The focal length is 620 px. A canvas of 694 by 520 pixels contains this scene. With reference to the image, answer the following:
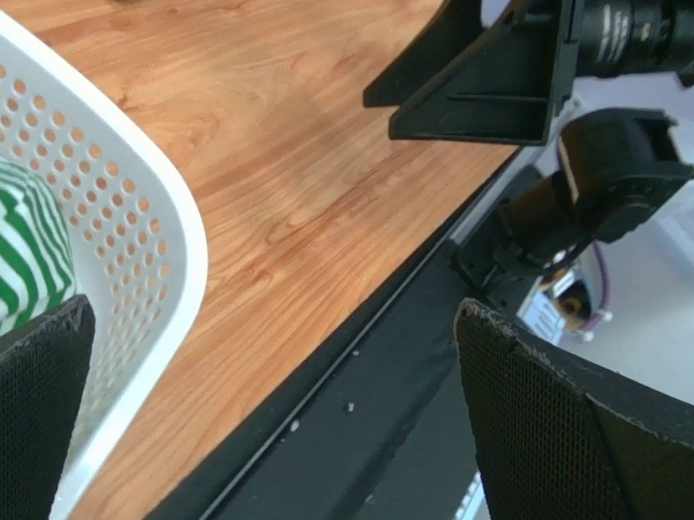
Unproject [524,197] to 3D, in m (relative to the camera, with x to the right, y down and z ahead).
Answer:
(0.149, -0.054, 0.546)

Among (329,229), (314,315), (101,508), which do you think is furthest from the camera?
(329,229)

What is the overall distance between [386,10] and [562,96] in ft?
1.165

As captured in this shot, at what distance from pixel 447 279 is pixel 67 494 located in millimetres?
356

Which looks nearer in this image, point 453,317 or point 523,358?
point 523,358

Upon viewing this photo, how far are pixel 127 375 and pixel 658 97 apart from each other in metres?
0.727

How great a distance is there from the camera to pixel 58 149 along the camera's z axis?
292mm

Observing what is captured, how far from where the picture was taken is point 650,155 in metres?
0.463

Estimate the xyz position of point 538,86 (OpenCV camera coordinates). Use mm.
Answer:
(97, -89, 327)

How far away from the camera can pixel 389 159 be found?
0.533m

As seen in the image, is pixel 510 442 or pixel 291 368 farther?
pixel 291 368

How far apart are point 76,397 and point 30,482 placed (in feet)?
0.089

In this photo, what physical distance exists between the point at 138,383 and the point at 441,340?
280 mm

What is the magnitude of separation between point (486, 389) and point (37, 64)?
246 millimetres

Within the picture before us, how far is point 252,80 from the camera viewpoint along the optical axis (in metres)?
0.474

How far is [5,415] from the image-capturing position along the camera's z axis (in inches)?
3.76

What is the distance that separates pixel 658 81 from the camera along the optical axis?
2.465ft

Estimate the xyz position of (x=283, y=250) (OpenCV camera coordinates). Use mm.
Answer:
(-45, -7, 420)

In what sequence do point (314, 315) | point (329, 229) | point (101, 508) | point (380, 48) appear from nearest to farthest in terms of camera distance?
point (101, 508) → point (314, 315) → point (329, 229) → point (380, 48)

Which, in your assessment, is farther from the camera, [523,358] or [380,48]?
[380,48]

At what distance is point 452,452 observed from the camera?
0.429 metres

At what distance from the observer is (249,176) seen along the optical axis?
43.1 cm

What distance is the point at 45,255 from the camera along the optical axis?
21.6cm
